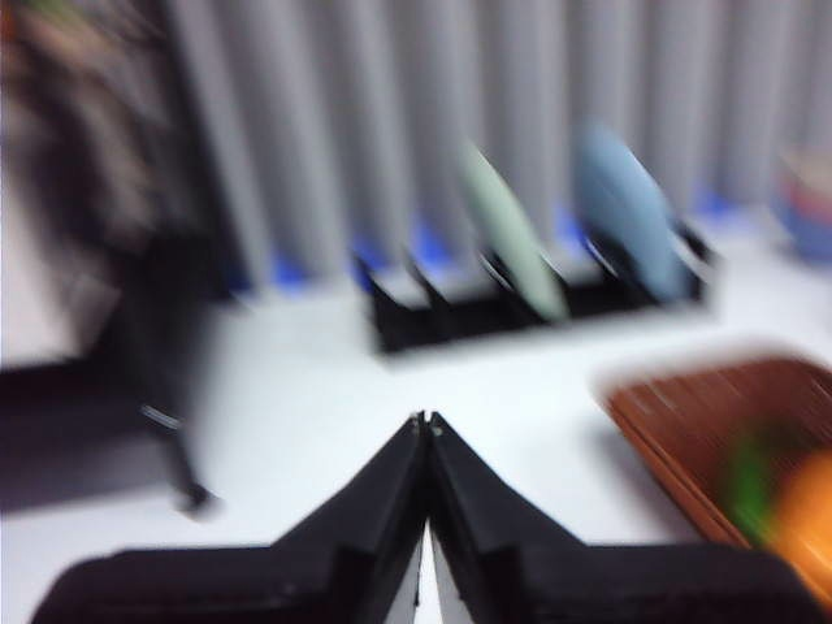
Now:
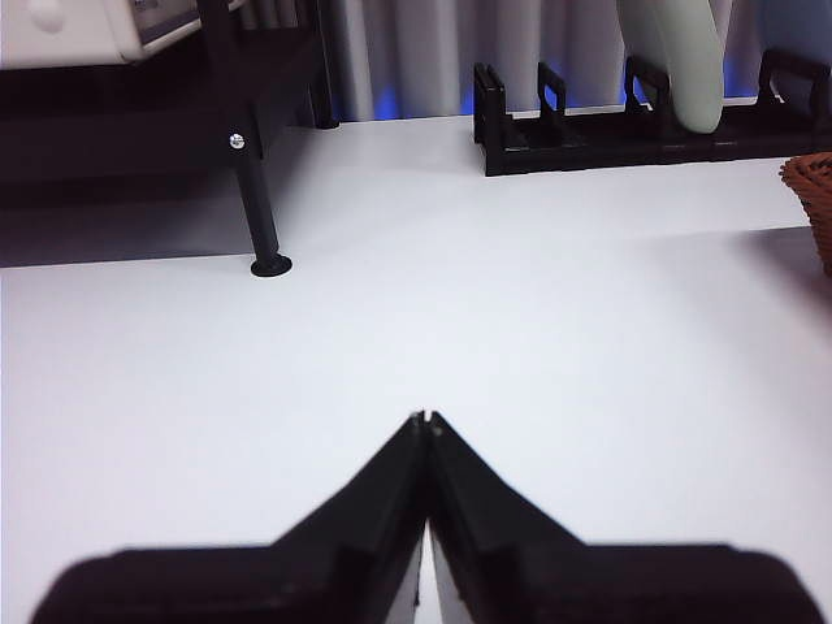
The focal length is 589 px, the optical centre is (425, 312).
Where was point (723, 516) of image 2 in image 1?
out of view
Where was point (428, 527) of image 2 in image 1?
on the gripper
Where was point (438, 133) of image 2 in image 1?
[337, 311]
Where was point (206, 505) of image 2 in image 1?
out of view
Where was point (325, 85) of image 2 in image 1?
[231, 273]
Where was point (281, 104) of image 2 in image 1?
[193, 347]
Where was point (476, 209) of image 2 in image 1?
[371, 408]
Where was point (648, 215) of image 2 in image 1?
[510, 404]
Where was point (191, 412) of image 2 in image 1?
out of view
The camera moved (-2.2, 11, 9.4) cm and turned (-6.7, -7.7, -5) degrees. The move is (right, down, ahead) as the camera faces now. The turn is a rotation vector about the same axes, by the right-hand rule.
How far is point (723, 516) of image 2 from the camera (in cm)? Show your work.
Match in image 1: out of view, so can't triangulate
Depth ≈ 23.0 cm
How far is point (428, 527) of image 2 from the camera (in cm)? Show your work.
Match in image 1: it moves with the camera, so can't triangulate
Depth ≈ 11.6 cm
